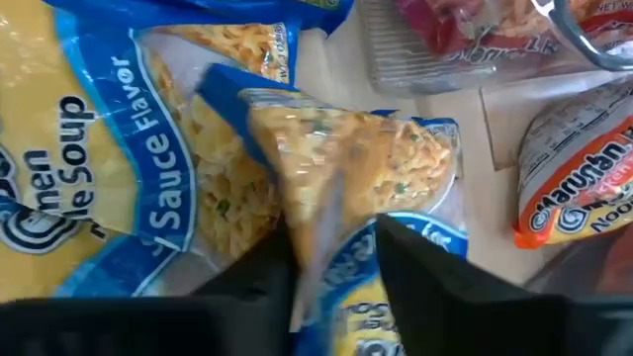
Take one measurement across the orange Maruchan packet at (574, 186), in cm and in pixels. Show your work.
True size ≈ 8.0 cm
Endpoints: (574, 97), (574, 238)
Size in pixels = 238 − 97 = 141 px
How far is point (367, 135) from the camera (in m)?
0.10
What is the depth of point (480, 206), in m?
0.19
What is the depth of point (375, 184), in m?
0.10
